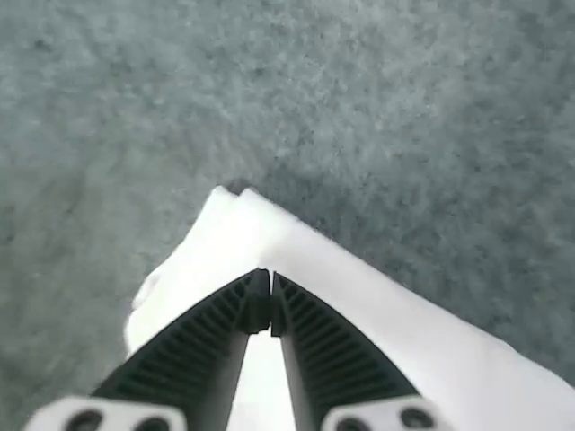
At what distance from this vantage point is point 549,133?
148 millimetres

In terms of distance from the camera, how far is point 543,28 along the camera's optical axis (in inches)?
5.61

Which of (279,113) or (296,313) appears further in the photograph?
(279,113)

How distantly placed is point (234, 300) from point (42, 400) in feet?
0.365

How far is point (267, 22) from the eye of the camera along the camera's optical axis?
14.2 cm

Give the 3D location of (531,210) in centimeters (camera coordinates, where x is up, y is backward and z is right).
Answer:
(0.2, -15.2, 8.8)

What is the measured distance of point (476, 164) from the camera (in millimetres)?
149

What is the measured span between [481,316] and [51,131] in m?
0.176

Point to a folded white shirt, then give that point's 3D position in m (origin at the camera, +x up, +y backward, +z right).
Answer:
[377, 297], at (-0.029, -0.144, 0.029)

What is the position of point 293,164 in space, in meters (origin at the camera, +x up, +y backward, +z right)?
(0.019, -0.149, -0.001)

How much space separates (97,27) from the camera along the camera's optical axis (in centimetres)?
14.2

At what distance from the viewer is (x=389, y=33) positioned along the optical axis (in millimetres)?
143

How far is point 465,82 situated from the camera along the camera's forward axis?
0.145 meters

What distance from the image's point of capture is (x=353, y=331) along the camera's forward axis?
0.335ft

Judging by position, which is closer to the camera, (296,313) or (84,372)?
(296,313)

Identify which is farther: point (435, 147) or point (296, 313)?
point (435, 147)

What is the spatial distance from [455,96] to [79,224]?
147mm

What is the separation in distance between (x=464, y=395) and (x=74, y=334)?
0.494ft
